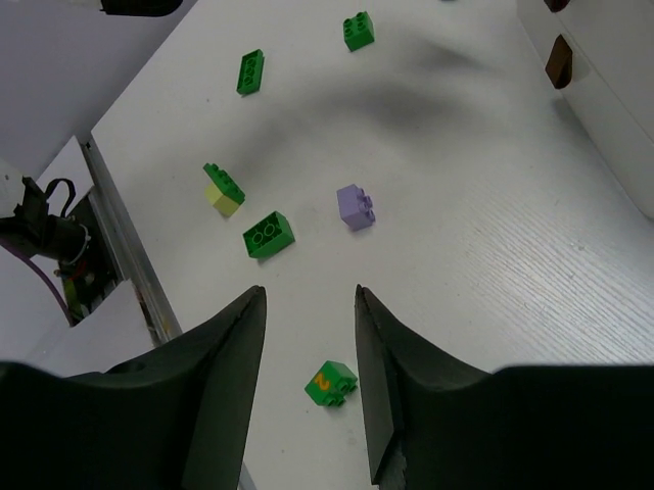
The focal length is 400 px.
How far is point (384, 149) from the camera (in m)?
0.411
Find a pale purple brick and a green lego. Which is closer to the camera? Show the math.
Pale purple brick: at (355, 204), depth ≈ 36.7 cm
Green lego: at (358, 28), depth ≈ 45.9 cm
Comparison: 36.7 < 45.9
Answer: pale purple brick
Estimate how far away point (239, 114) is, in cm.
55.1
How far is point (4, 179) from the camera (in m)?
0.472
